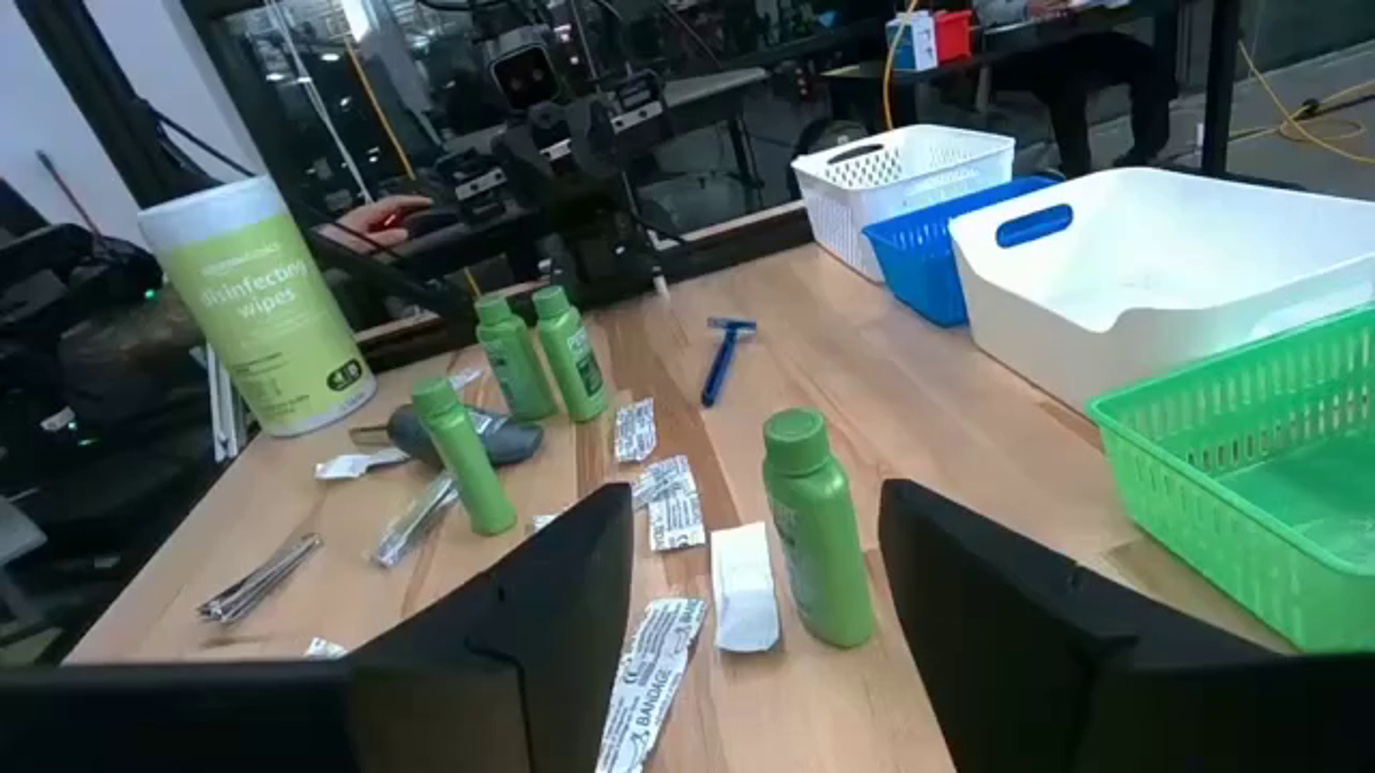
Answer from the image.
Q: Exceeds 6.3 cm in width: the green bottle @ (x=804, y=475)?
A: nope
